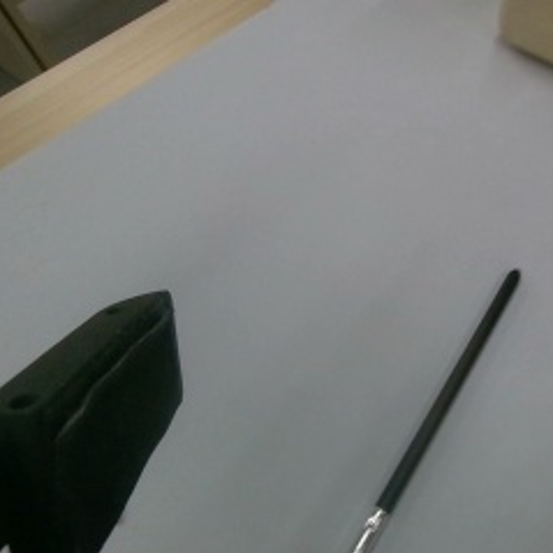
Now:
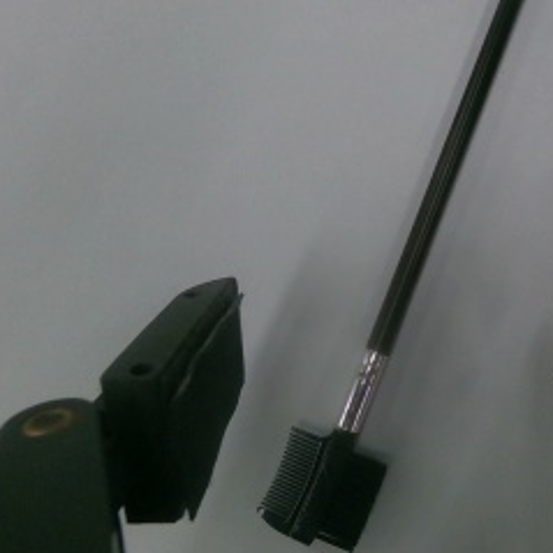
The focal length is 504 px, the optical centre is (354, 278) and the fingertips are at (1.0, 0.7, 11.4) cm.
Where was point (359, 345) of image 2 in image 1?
[369, 505]
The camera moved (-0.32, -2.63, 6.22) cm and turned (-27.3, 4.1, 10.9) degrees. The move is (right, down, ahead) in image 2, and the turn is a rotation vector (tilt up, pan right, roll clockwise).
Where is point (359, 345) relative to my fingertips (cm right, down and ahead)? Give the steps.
In image 1: (369, 505)
Lens distortion: small
With the camera's turn undone = (369, 505) rotated by (27.3, -4.1, -10.9) degrees = (350, 249)
Disparity in y = 249 - 345 = -96 px
Pixels from centre = 249 - 278 = -29 px
Depth = (focal length * move down - pixels from centre * move ahead) / disparity = (504 * (-2.63) - (-29) * 6.22) / (-96) = (-1325.52 - (-180.38)) / (-96) = -1145.14 / (-96) = 11.9 cm
Right of the camera = (x - centre x) * depth / focal length = (359 - 354) * 11.9 / 504 = 0.1 cm
Down from the camera = (y - centre y) * depth / focal length = (345 - 278) * 11.9 / 504 = 1.6 cm
Offset = (right, down, depth) - fingertips = (0.1, 1.6, 11.9) - (1.0, 0.7, 11.4) = (-0.9, 0.9, 0.5) cm
If I closed now, would that point be between the fingertips? maybe
